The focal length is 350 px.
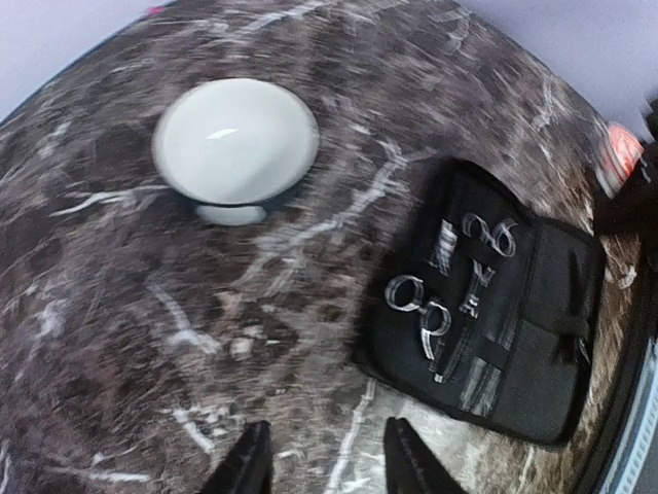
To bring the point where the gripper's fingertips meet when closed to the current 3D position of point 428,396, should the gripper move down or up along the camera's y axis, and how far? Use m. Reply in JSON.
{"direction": "down", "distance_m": 0.056}

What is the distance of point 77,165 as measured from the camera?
26.8 centimetres

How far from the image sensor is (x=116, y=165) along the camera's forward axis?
27.4 cm

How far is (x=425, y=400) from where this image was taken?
0.236 metres

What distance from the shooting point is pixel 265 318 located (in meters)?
0.250

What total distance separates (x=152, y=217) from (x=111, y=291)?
0.068m

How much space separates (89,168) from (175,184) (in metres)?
0.137

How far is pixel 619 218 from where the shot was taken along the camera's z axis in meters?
0.183

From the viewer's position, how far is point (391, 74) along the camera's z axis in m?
0.364

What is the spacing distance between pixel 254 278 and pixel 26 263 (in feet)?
0.675

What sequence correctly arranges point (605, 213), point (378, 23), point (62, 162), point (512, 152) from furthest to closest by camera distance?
point (378, 23), point (512, 152), point (62, 162), point (605, 213)

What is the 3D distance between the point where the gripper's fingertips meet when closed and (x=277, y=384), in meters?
0.152

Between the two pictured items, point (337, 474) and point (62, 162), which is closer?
point (337, 474)

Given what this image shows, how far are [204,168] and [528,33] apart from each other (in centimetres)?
61.3

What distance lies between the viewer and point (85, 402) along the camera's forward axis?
0.204 m

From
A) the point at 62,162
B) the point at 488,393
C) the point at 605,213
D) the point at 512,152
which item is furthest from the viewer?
the point at 512,152

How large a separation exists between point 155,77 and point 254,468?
374mm

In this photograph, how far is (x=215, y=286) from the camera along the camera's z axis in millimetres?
252

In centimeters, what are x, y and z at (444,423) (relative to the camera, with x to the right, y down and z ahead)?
(9.7, 13.6, 23.9)

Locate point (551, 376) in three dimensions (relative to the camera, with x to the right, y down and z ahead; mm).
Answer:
(202, 111, 248)

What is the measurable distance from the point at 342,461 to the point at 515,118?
41.9 centimetres

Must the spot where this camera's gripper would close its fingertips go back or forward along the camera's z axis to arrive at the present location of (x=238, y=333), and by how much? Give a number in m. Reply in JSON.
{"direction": "forward", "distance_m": 0.151}

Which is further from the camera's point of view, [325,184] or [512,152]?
[512,152]

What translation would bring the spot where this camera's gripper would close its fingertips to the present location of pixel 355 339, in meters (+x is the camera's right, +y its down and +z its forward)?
(0.023, 0.013, 0.162)

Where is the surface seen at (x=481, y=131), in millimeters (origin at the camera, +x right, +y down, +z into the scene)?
(182, -132, 355)

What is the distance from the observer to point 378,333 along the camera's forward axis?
9.76 inches

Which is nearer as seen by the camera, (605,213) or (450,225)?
(605,213)
